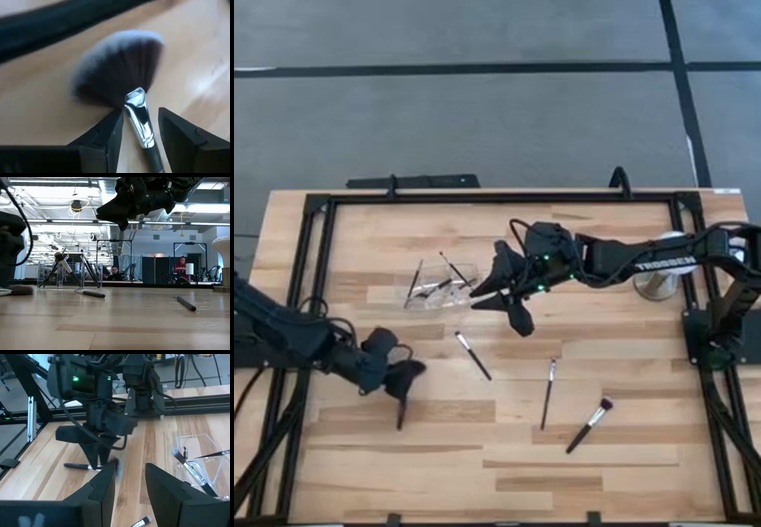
The Euclidean distance from the gripper fingertips to the fan brush at (127, 86) is 2.3 cm.
